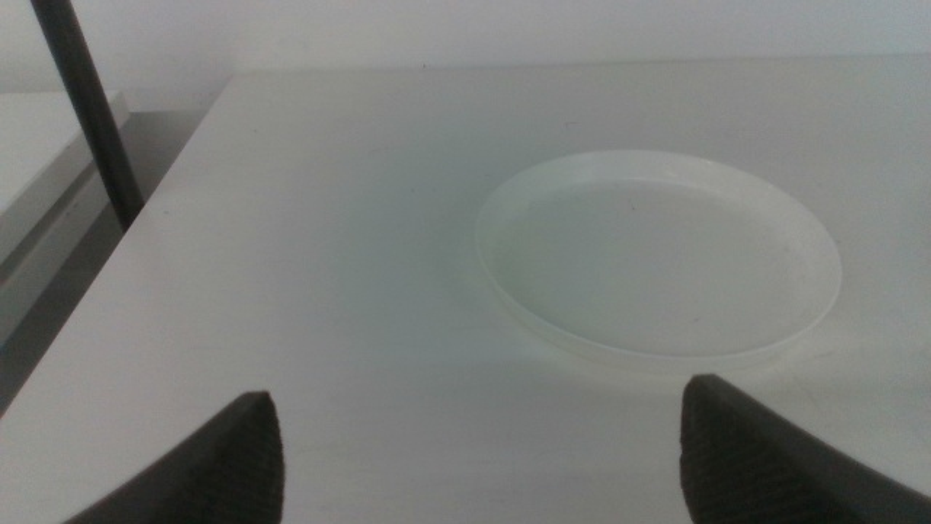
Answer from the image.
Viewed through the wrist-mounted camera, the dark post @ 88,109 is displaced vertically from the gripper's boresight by 2 centimeters up.
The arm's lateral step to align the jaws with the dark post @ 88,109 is 22 centimeters left.
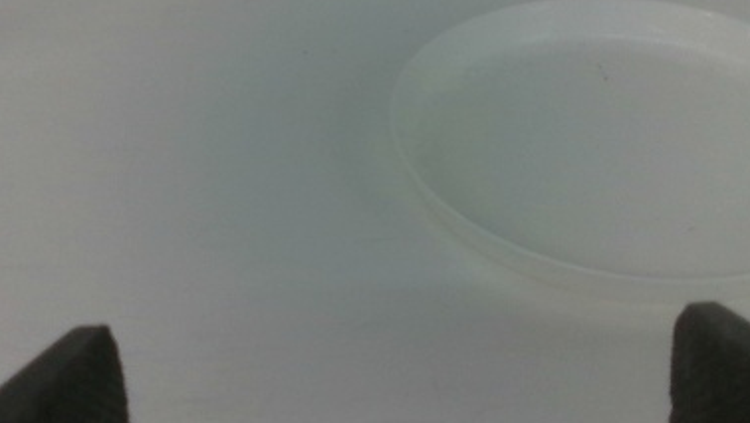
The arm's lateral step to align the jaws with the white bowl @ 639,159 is 10 centimeters right.
